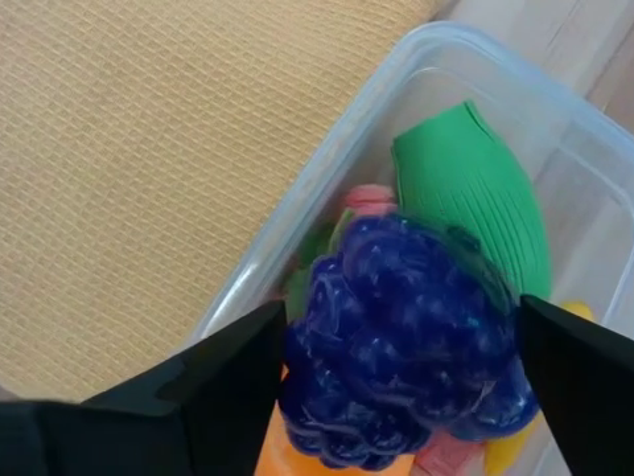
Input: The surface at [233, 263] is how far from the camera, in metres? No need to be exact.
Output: about 0.14 metres
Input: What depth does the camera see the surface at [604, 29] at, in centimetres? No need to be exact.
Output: about 20 centimetres
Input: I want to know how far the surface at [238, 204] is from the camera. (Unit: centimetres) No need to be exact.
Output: about 14 centimetres
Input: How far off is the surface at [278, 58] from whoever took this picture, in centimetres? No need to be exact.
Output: about 15 centimetres
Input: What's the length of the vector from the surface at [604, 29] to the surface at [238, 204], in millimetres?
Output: about 207 millimetres
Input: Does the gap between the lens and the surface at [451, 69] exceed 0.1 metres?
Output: yes
